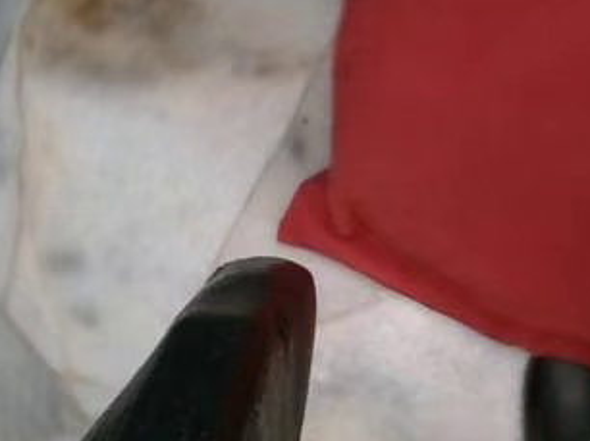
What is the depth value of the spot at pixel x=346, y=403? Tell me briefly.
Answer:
627mm or so.
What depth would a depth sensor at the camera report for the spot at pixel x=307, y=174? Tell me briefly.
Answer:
Around 646mm.
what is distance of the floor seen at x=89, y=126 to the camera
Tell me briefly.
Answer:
694mm or so.
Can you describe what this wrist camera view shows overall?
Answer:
A dark gripper finger reaches up from the bottom over a pale, whitish surface with brownish and grey stains and a few seam-like lines. A plain red item, which looks like fabric, fills the upper right, and another dark tip shows at the lower right edge.
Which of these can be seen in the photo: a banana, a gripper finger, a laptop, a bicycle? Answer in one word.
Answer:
Gripper
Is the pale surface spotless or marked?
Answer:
It is marked with brownish and grey patches.
